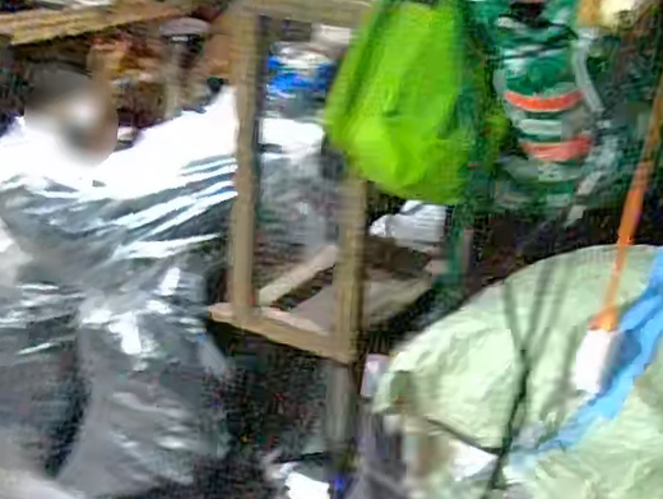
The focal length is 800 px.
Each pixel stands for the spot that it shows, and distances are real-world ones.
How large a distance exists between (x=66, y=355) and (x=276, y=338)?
0.496m

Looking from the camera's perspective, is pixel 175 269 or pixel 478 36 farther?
pixel 175 269

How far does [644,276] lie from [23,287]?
118.0 cm

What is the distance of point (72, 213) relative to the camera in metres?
1.529

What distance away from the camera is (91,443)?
155.1 cm

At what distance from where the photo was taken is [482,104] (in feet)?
2.782

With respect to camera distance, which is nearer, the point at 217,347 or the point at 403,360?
the point at 403,360

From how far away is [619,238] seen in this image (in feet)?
2.506

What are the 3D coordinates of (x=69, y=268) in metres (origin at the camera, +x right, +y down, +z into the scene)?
(-0.508, 0.038, 1.575)

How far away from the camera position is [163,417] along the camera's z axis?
1.395 m

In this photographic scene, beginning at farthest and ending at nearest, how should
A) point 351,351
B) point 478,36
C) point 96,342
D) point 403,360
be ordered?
point 96,342
point 351,351
point 403,360
point 478,36

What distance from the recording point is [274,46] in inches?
57.77

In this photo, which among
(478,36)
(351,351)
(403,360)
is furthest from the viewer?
(351,351)

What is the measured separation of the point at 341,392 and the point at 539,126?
0.901 m

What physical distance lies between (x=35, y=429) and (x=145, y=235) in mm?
481

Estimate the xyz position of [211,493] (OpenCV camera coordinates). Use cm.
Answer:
(-21.6, 43.7, 143.3)

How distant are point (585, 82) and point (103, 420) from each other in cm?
109.8

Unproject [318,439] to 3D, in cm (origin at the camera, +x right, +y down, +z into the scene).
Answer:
(-2.9, 41.2, 172.6)

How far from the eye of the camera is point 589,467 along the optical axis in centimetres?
76.0

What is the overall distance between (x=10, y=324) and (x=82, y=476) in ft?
1.070

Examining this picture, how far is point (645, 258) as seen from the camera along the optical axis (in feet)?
2.839

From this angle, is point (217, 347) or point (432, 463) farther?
point (217, 347)

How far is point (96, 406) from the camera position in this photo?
1517 mm
